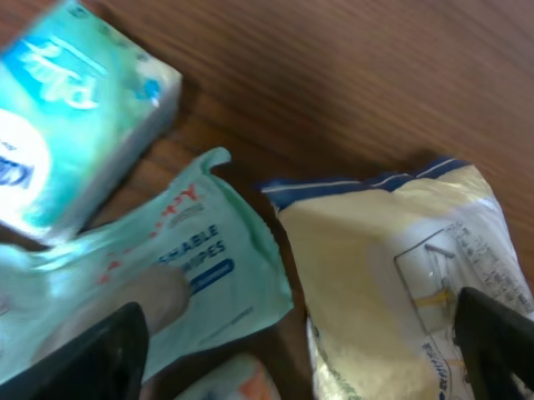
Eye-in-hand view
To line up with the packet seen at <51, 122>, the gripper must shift left.
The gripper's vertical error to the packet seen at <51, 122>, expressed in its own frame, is 4.7 centimetres up.
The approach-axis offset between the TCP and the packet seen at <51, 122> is 3.5 centimetres.
